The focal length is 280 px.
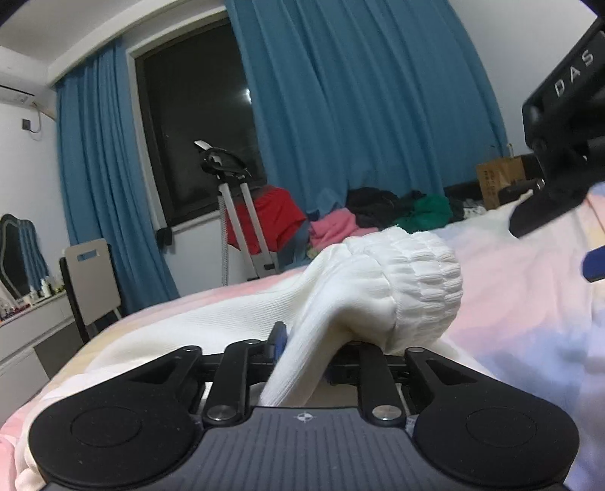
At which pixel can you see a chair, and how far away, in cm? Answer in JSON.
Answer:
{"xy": [90, 283], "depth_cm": 117.4}

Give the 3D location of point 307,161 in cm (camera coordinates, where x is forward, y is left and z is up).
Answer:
(154.5, -1.6, 60.0)

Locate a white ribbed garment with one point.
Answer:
[378,287]

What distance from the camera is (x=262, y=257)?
1.421 m

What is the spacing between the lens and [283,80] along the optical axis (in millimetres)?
1428

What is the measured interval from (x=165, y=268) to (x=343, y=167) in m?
1.304

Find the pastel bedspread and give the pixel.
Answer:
[522,294]

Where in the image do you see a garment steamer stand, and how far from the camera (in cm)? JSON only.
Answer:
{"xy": [234, 211], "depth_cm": 127.4}

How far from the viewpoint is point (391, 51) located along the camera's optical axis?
1393 millimetres

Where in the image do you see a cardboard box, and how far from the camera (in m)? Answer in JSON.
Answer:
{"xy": [499, 177], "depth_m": 1.234}

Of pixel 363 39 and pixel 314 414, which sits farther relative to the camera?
pixel 363 39

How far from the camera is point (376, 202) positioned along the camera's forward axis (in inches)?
52.18

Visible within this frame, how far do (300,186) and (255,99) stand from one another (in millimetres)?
611

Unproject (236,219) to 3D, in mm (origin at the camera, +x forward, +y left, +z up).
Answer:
(1282, 321, 218)

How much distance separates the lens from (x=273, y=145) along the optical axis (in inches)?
59.79

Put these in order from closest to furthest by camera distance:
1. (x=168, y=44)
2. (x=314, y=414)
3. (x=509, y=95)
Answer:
(x=314, y=414) → (x=509, y=95) → (x=168, y=44)

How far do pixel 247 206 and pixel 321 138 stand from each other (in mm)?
637

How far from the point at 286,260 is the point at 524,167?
4.855 ft

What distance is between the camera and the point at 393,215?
1229 mm

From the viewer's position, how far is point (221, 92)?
1.613m

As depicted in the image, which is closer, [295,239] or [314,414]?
[314,414]

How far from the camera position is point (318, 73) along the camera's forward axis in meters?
1.448
